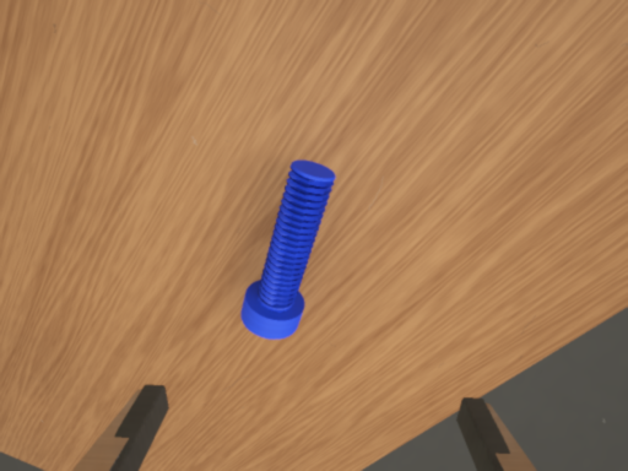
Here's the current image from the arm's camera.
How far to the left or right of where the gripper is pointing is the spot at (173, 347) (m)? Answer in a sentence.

For the fingers to line up with the spot at (173, 347), the hand should shift 0.073 m left.

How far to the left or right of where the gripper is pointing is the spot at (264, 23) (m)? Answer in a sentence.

For the fingers to line up with the spot at (264, 23), the hand should shift 0.016 m left.

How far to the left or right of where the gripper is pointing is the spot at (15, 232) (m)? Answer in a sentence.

For the fingers to line up with the spot at (15, 232), the hand should shift 0.133 m left.

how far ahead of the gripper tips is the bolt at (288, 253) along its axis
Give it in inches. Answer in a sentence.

Counting only the direction the gripper points, the bolt at (288, 253) is ahead of the jaw tips by 1.0 in.

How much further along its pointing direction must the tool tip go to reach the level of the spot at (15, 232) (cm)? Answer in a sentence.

Along where the gripper points, the separation between its tips and the spot at (15, 232) is 5.2 cm.

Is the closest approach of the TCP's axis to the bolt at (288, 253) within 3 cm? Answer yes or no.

no

